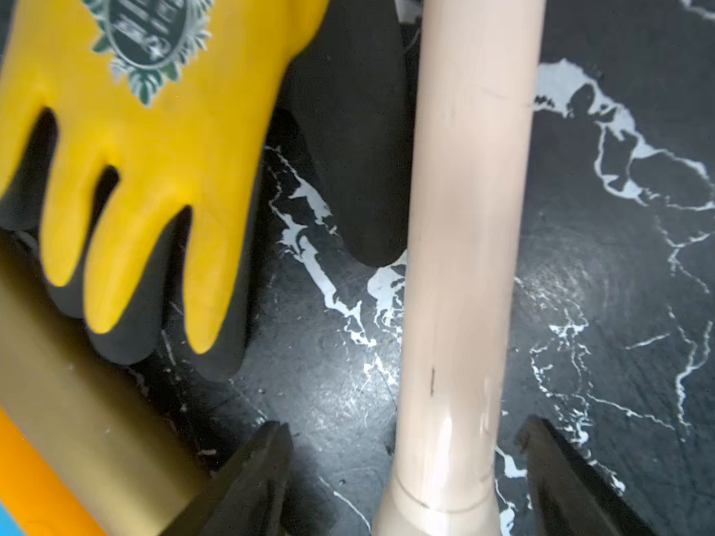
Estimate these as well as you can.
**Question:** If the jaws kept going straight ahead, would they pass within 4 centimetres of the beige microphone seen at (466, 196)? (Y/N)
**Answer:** N

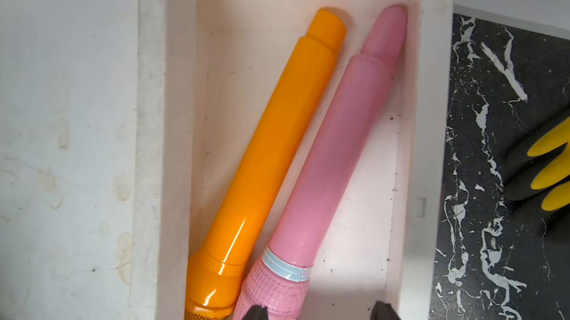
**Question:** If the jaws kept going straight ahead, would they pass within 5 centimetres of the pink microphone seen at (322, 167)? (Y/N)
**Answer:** Y

